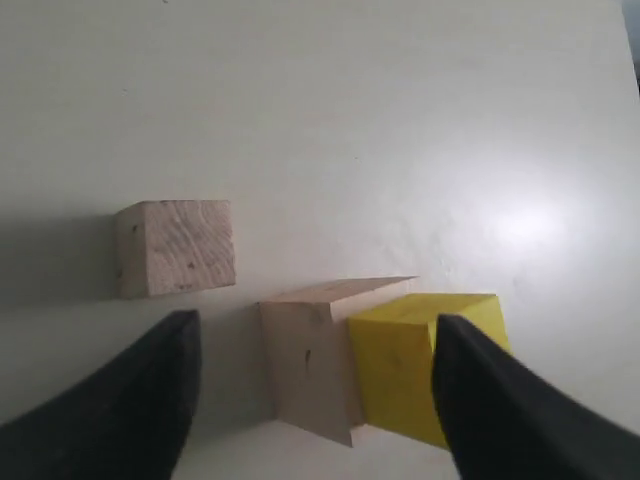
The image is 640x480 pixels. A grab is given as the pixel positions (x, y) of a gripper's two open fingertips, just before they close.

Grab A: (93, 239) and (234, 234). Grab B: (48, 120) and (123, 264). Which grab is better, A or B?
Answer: A

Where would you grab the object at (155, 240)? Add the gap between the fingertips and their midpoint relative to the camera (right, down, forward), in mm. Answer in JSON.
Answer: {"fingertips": [[91, 261], [237, 240]], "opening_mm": 86, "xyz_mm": [-86, 19, 287]}

